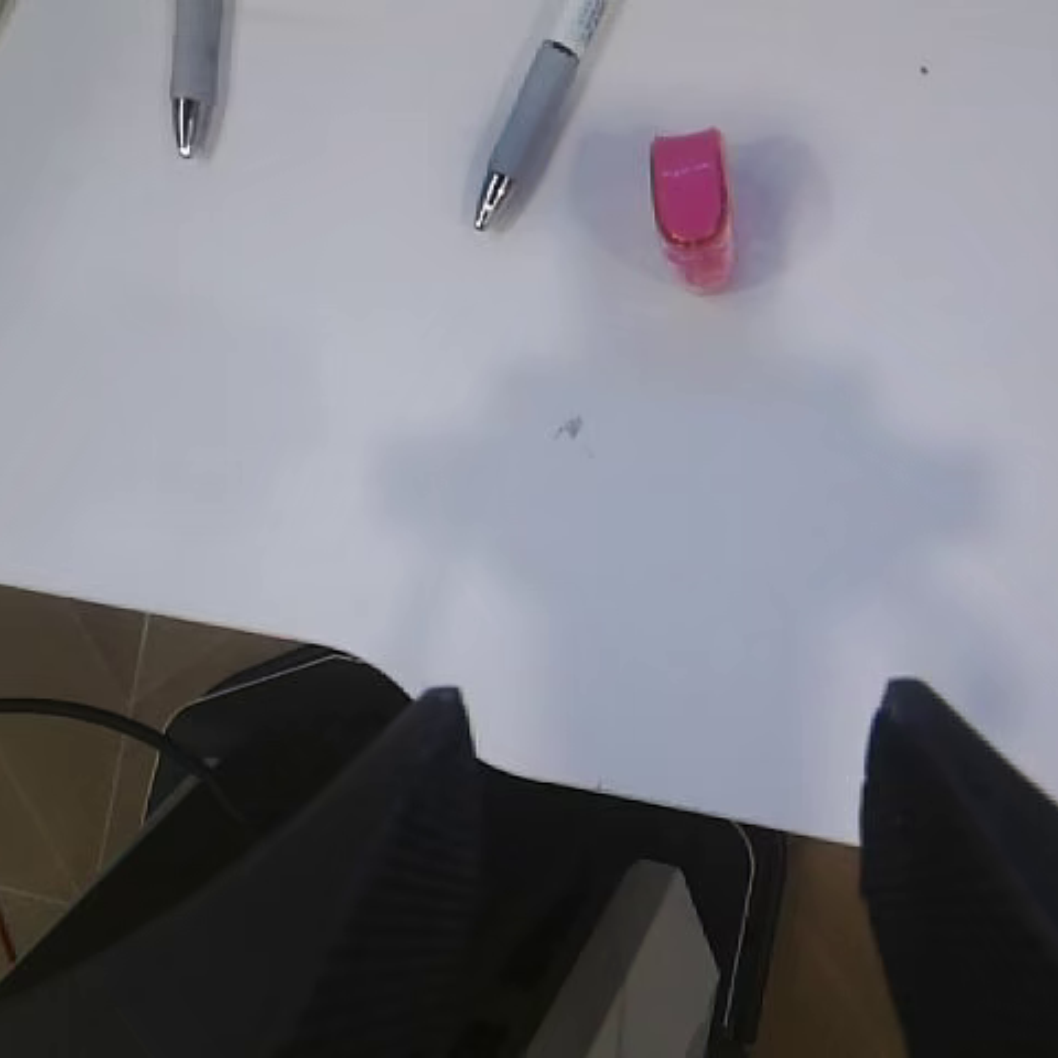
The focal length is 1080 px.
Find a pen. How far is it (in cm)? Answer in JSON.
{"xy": [547, 82], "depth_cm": 30.5}
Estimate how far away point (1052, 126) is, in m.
0.29
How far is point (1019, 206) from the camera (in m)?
0.29
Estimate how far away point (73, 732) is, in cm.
111.9
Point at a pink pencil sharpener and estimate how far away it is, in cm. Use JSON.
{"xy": [691, 164], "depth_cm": 27.5}
